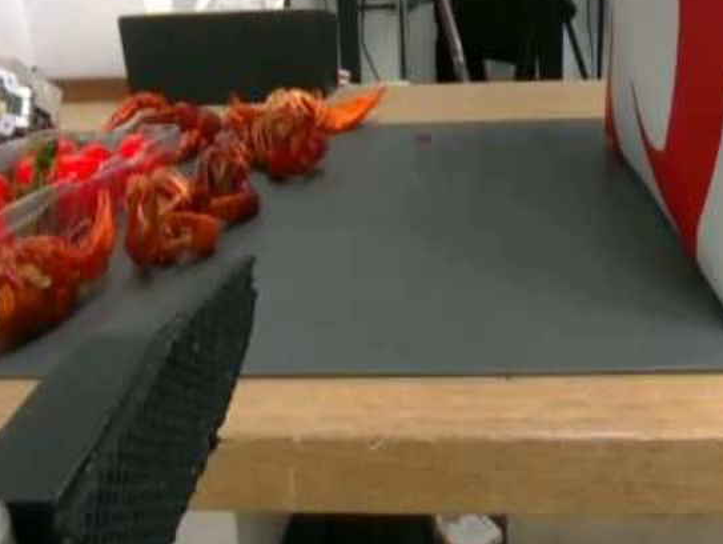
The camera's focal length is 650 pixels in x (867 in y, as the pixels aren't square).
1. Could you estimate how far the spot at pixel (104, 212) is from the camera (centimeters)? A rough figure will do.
33
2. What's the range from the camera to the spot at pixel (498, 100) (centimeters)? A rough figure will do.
69
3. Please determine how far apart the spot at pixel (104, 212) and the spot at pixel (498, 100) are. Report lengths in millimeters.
466
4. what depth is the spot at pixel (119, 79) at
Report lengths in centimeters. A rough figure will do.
90
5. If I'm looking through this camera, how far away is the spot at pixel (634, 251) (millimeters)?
297
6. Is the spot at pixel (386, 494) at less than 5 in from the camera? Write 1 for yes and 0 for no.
0
